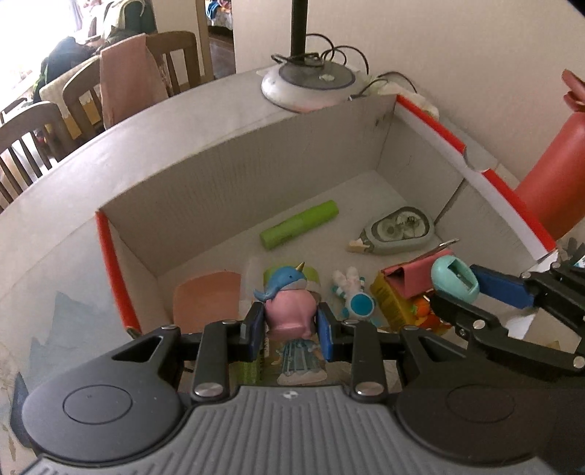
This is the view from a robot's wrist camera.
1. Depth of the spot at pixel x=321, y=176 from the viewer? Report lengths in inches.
10.2 inches
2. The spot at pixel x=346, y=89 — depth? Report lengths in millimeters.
352 millimeters
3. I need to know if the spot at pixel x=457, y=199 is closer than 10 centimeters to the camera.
no
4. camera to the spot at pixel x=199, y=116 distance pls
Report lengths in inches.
14.1 inches
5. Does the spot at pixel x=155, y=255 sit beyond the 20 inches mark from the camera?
no
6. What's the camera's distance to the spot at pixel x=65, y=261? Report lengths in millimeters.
234 millimeters
